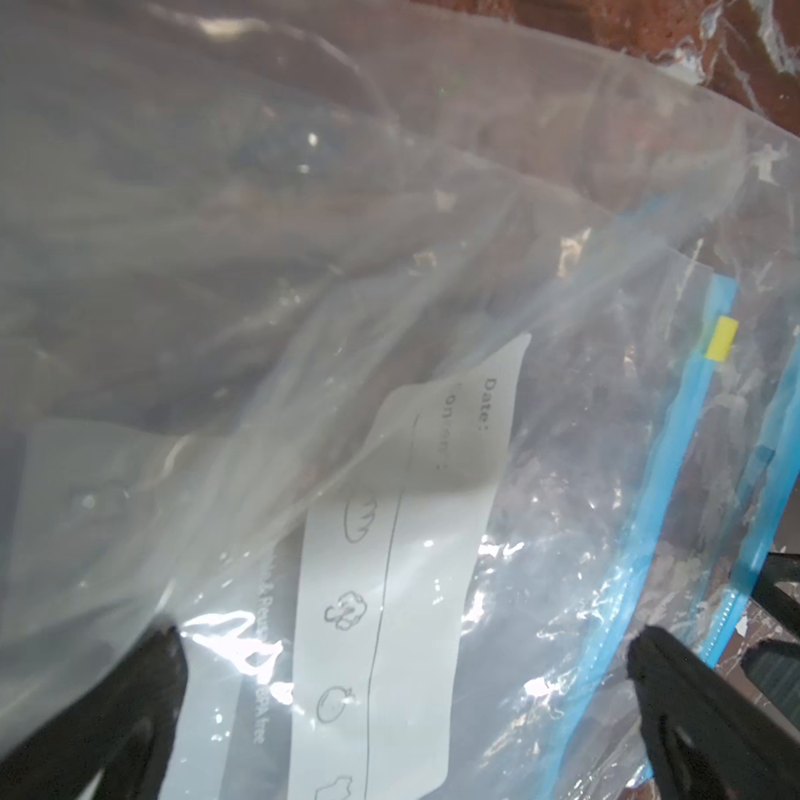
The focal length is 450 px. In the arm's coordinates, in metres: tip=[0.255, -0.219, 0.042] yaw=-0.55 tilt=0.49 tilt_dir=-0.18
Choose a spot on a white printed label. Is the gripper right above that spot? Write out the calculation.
White printed label: at (395, 531)
Going straight down, the gripper lands at: (364, 575)
Gap right in the image ≈ 0.009 m
Gap up in the image ≈ 0.010 m
Image right, in the arm's axes = (cos(yaw), sin(yaw)) = (cos(-0.55), sin(-0.55)) = (0.853, -0.523)
Image up, in the arm's axes = (-sin(yaw), cos(yaw)) = (0.523, 0.853)
Move = gap right × image right + gap up × image up = 0.009 × (0.853, -0.523) + 0.010 × (0.523, 0.853) = (0.013, 0.004) m
Target = tip + move = (0.255, -0.219) + (0.013, 0.004) = (0.268, -0.215) m
Distance to move = √(0.013² + 0.004²) = 0.014 m
Lined up (within 0.02 m)? 0.014 < 0.02, so yes
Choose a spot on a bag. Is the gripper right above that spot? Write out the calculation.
Bag: at (261, 307)
Going straight down, the gripper lands at: (364, 575)
Gap right in the image ≈ -0.020 m
Gap up in the image ≈ 0.067 m
Image right, in the arm's axes = (cos(yaw), sin(yaw)) = (cos(-0.55), sin(-0.55)) = (0.853, -0.523)
Image up, in the arm's axes = (-sin(yaw), cos(yaw)) = (0.523, 0.853)
Move = gap right × image right + gap up × image up = -0.020 × (0.853, -0.523) + 0.067 × (0.523, 0.853) = (0.018, 0.068) m
Target = tip + move = (0.255, -0.219) + (0.018, 0.068) = (0.273, -0.151) m
Distance to move = √(0.018² + 0.068²) = 0.070 m
Lined up (within 0.02 m)? 0.070 ≥ 0.02, so no
